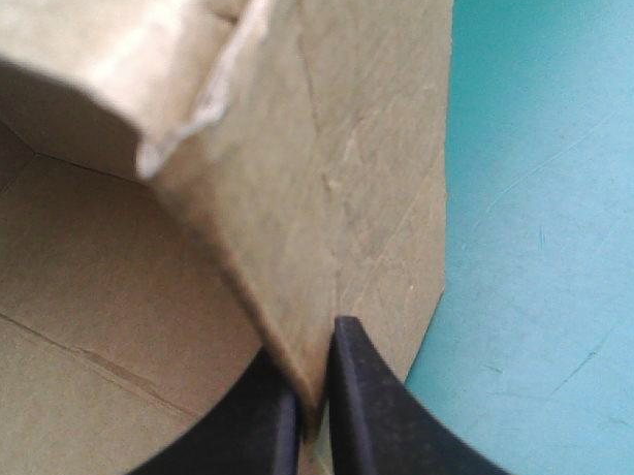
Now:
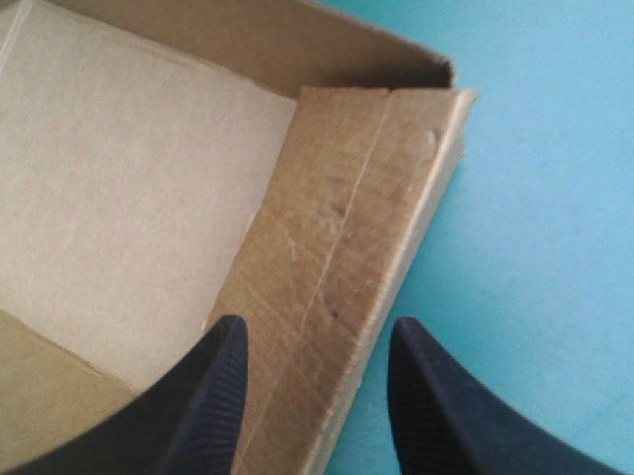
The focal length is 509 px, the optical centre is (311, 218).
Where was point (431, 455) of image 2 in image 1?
on the gripper
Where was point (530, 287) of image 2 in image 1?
out of view
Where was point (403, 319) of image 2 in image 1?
on the gripper
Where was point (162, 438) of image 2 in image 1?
on the gripper
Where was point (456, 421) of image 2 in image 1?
on the gripper
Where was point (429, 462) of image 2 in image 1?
on the gripper
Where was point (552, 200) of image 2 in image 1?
out of view
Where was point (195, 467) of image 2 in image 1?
on the gripper
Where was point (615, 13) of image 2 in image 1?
out of view
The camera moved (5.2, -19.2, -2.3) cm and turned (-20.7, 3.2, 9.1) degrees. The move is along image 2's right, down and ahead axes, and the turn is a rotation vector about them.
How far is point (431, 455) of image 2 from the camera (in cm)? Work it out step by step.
In image 1: it moves with the camera, so can't triangulate
Depth by eye ≈ 8.5 cm
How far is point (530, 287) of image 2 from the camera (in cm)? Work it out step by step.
In image 1: out of view, so can't triangulate
Depth by eye ≈ 23.7 cm
